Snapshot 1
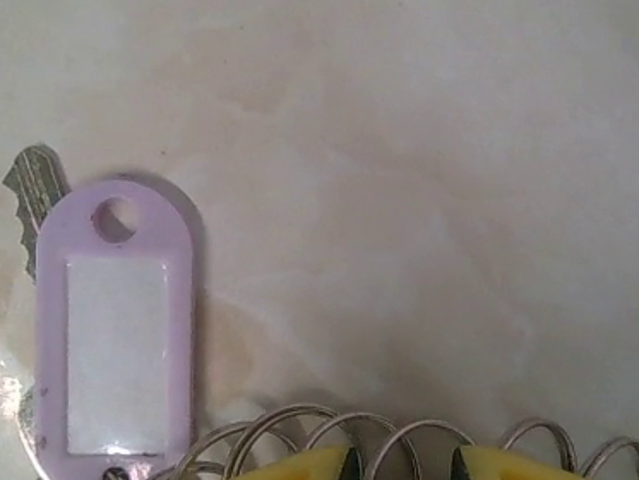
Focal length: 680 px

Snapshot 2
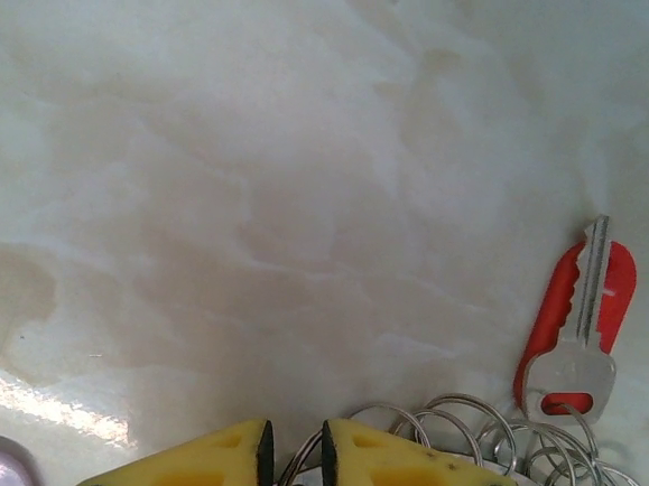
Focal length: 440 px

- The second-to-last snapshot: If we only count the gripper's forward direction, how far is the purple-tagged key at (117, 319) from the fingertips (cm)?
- 1.5 cm forward.
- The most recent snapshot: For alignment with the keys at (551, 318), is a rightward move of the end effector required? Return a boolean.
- true
